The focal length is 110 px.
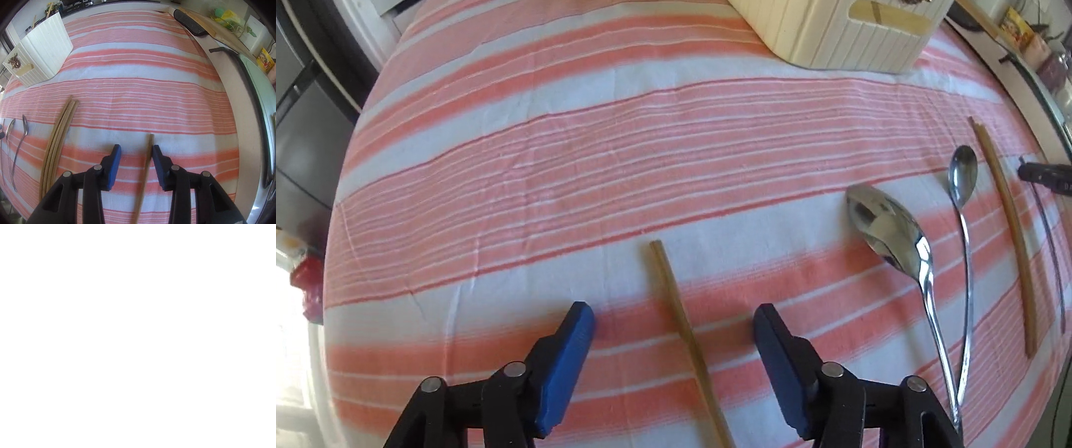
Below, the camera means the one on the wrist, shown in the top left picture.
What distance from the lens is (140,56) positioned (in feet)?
0.55

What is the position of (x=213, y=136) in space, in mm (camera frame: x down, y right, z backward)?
(25, 112, -122)

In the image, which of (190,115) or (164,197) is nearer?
(164,197)

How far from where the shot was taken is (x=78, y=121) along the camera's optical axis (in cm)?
13.0

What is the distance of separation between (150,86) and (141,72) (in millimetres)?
32

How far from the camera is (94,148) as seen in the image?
11.9 cm

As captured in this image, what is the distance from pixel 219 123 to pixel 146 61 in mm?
159

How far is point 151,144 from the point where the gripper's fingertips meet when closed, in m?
0.02

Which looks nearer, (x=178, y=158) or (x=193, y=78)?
(x=178, y=158)

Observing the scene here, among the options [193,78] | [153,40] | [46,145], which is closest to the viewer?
[46,145]

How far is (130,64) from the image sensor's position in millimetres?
162

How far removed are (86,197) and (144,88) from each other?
0.461ft

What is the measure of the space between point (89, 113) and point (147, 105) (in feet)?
0.26

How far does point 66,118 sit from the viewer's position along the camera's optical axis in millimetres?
130

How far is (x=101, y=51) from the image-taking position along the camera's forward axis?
0.18 meters

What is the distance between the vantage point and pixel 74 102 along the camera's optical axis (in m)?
0.14

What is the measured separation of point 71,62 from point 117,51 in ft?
0.32

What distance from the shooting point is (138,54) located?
17.1cm

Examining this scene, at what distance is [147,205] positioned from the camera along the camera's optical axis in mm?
96

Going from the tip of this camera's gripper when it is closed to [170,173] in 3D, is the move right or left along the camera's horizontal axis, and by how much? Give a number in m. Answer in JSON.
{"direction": "right", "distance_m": 0.026}

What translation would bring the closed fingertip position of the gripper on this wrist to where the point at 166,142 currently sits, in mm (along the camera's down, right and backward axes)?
(-9, 36, 7)

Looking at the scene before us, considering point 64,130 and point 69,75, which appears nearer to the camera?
point 64,130

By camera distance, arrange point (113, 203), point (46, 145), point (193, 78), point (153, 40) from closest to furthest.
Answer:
point (113, 203) < point (46, 145) < point (193, 78) < point (153, 40)

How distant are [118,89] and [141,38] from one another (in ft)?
0.52

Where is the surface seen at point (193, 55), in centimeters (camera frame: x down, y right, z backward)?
(-14.3, 12.9, -18.0)

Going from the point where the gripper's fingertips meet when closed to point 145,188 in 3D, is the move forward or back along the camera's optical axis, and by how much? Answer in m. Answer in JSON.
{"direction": "back", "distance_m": 0.025}

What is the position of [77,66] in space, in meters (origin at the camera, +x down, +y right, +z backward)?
(-0.104, -0.114, -0.165)
